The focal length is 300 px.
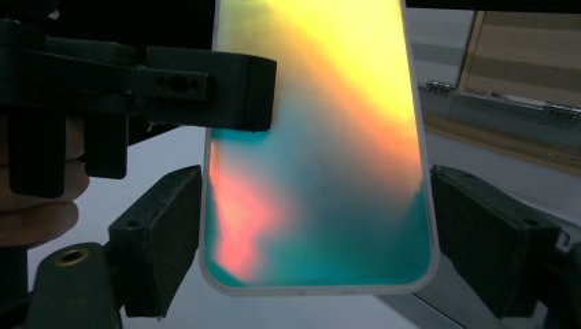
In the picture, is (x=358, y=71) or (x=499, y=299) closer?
(x=499, y=299)

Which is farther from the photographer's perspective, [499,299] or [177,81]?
[177,81]

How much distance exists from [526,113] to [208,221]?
0.988ft

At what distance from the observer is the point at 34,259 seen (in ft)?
0.899

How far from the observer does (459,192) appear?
0.254ft

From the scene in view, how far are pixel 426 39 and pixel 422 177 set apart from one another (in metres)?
1.442

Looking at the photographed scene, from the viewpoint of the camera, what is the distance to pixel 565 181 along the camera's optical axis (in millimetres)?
291

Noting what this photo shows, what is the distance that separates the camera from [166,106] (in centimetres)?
9.5

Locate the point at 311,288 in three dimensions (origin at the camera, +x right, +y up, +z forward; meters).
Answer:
(0.006, -0.033, 0.079)

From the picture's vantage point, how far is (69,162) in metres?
0.134

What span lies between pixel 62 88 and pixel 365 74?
8.7cm

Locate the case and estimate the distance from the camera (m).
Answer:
(322, 137), 0.091 m

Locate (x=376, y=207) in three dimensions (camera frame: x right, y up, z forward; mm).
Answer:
(25, -12, 84)

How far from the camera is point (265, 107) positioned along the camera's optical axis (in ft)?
0.313

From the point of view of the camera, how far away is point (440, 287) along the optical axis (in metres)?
0.201

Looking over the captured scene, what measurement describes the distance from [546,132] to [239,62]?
294 mm

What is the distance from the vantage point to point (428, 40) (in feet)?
4.240

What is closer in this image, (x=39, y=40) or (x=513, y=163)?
(x=39, y=40)
